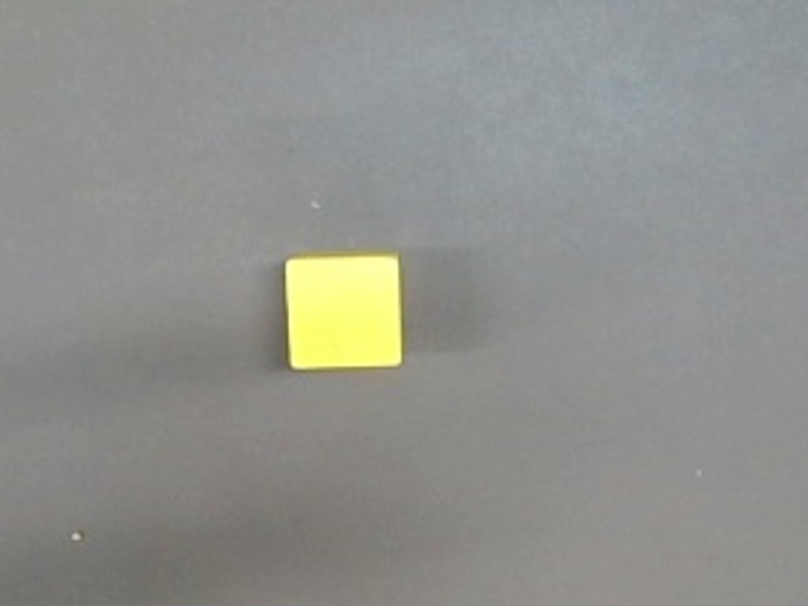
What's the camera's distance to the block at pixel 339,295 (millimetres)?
491 mm from the camera.
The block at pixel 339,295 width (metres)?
I'd estimate 0.048 m.
